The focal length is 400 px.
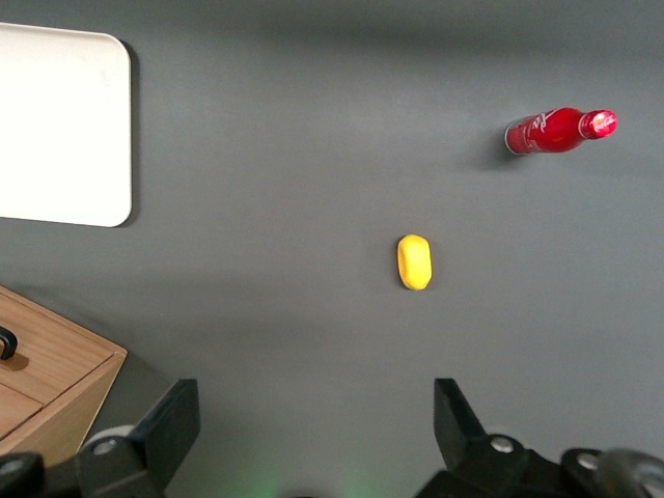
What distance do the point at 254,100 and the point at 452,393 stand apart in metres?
0.53

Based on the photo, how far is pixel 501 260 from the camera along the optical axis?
60.6 centimetres

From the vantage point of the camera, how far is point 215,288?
614mm

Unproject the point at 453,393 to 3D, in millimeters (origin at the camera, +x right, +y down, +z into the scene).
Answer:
(37, 45, 125)

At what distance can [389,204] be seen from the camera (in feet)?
1.94

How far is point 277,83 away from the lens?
556mm

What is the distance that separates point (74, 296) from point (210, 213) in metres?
0.26

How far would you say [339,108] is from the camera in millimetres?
563

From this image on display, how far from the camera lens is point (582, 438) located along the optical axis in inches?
26.22

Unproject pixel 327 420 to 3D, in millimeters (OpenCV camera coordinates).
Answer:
(-16, 283, 658)

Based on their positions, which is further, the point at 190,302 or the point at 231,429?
the point at 231,429

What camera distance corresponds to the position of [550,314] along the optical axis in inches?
24.53

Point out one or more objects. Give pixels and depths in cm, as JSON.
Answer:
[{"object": "bottle", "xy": [554, 133], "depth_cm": 45.2}, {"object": "tray", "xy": [62, 125], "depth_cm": 56.6}]

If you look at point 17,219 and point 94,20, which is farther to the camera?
point 17,219

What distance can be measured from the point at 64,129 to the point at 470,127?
580 millimetres

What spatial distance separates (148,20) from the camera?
540 mm

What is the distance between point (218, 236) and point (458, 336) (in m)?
0.40

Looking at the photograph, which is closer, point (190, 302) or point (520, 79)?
point (520, 79)
